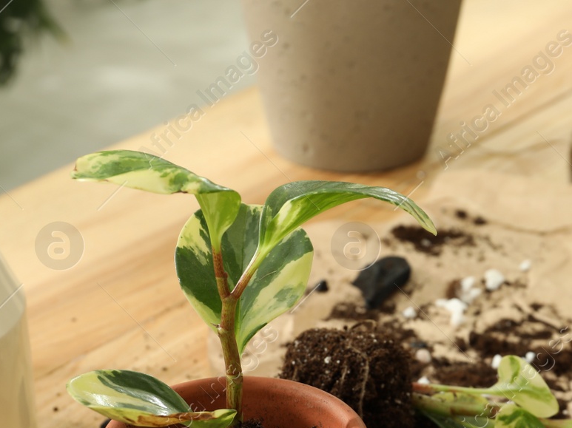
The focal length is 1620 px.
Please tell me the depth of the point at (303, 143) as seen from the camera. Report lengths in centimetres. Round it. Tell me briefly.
Close to 107 cm.
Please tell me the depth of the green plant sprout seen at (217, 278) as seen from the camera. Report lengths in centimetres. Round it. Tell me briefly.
Close to 59 cm.
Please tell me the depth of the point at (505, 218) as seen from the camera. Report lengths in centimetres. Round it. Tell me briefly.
Close to 100 cm.
